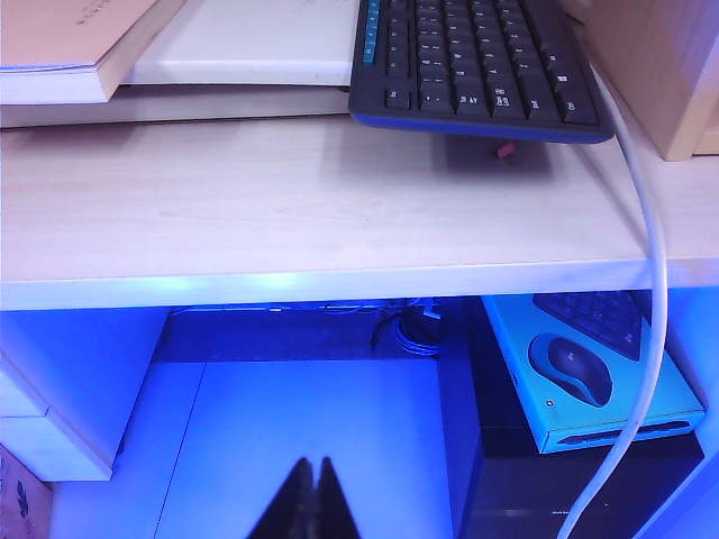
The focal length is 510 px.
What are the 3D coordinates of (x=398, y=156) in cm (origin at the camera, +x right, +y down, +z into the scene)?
(2.2, -7.4, 34.0)

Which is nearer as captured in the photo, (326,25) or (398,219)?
(398,219)

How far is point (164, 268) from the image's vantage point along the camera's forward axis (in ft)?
0.917

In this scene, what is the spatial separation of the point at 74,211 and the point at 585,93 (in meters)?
0.309

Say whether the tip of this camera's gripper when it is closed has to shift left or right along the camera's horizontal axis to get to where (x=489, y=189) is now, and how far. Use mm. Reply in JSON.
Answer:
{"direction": "right", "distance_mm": 84}

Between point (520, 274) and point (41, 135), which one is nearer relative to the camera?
point (520, 274)

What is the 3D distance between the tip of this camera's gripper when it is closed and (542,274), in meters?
0.199

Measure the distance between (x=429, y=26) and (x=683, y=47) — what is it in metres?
0.153

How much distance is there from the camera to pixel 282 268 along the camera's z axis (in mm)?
274

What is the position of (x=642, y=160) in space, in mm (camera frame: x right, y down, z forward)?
(175, -68, 325)

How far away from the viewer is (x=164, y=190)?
332 mm

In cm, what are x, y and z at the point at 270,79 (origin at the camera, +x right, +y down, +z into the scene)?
(-6.4, -12.7, 34.5)

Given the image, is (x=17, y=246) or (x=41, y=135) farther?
(x=41, y=135)

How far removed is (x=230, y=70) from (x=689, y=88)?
0.284 m

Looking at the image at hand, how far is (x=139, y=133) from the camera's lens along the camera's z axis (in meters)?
0.386

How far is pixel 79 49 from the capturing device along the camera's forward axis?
12.71 inches

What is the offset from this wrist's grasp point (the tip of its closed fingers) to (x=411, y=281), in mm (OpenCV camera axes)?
(33, -30, 171)

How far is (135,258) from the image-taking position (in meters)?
0.286

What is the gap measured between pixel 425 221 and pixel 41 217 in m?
0.239

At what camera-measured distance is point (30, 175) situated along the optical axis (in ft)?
1.169

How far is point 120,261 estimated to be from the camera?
0.287m

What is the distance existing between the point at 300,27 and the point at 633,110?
0.800 feet

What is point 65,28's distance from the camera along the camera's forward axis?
13.72 inches

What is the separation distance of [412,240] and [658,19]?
0.217 m
